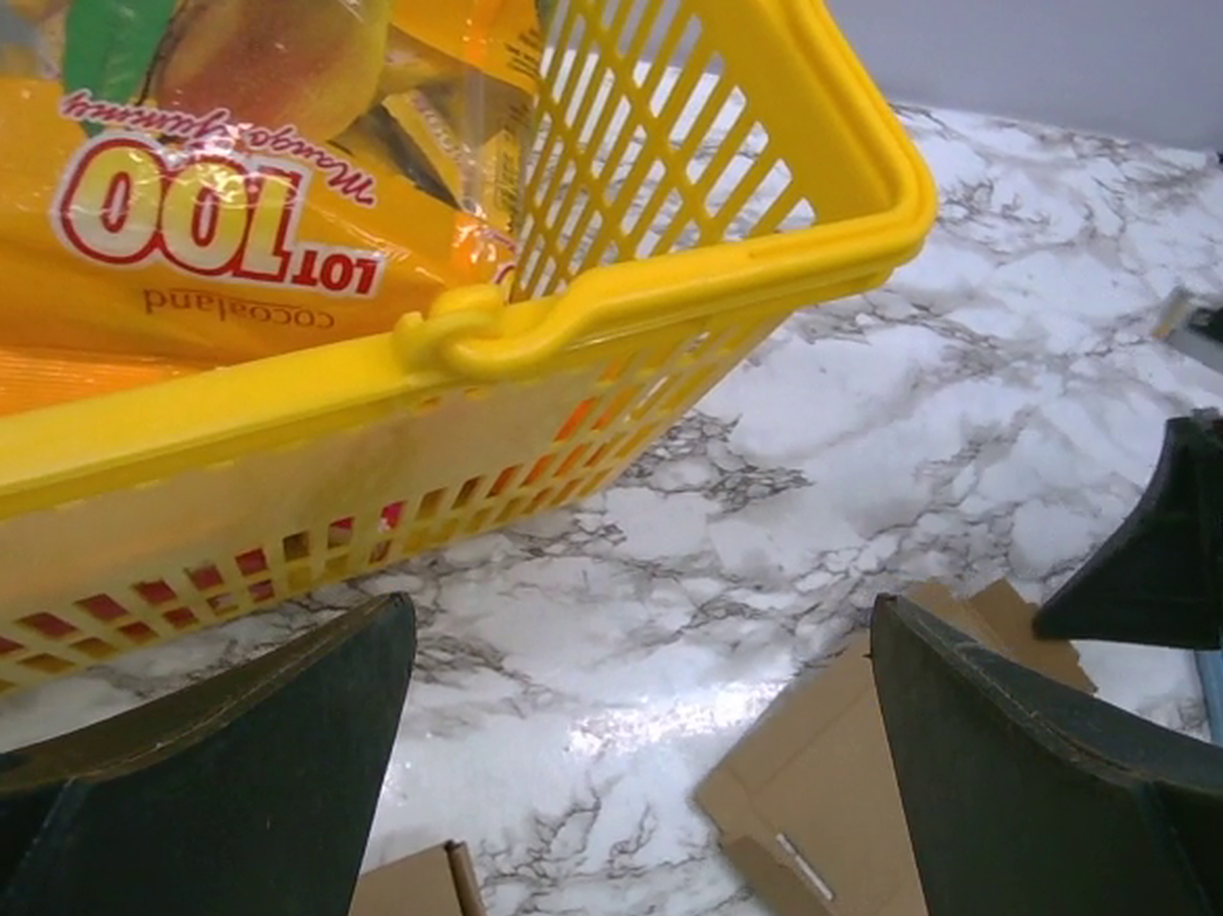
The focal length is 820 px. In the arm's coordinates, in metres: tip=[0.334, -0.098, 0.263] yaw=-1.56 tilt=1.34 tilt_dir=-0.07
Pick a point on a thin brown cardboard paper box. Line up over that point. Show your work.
Thin brown cardboard paper box: at (800, 798)
Going straight down, the gripper lands at: (473, 785)
Gap right in the picture ~ 0.159 m
Gap up in the picture ~ 0.001 m
Picture right, in the arm's axes = (cos(yaw), sin(yaw)) = (cos(-1.56), sin(-1.56)) = (0.011, -1.000)
Picture up, in the arm's axes = (-sin(yaw), cos(yaw)) = (1.000, 0.011)
Move = gap right * picture right + gap up * picture up = 0.159 * (0.011, -1.000) + 0.001 * (1.000, 0.011) = (0.003, -0.159) m
Target = tip + move = (0.334, -0.098) + (0.003, -0.159) = (0.337, -0.257) m
Distance to move = sqrt(0.003**2 + (-0.159)**2) = 0.159 m
Lined up to begin with (within 0.02 m)? 0.159 >= 0.02, so no
